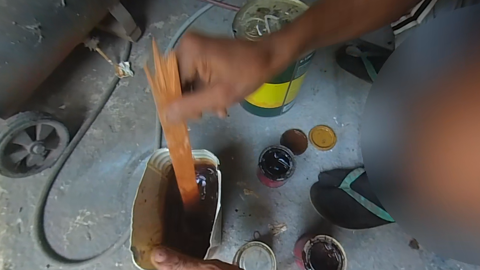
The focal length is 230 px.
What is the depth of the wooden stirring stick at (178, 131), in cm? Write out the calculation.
Endpoints: (156, 42), (183, 203)
Real size ≈ 19.5 cm
Apparent size = √((183 - 156)² + (203 - 42)²) = 163 px
Depth = focal length · real size / apparent size = 230 · 19.5 / 163 = 27.5 cm
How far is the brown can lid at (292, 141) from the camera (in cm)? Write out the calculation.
Endpoints: (284, 132), (306, 149)
Real size ≈ 6.7 cm
Apparent size = √((306 - 284)² + (149 - 132)²) = 28 px
Depth = focal length · real size / apparent size = 230 · 6.7 / 28 = 55.0 cm
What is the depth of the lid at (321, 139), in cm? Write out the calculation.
Endpoints: (308, 137), (337, 137)
Real size ≈ 6.7 cm
Apparent size = 337 - 308 = 29 px
Depth = focal length · real size / apparent size = 230 · 6.7 / 29 = 53.1 cm
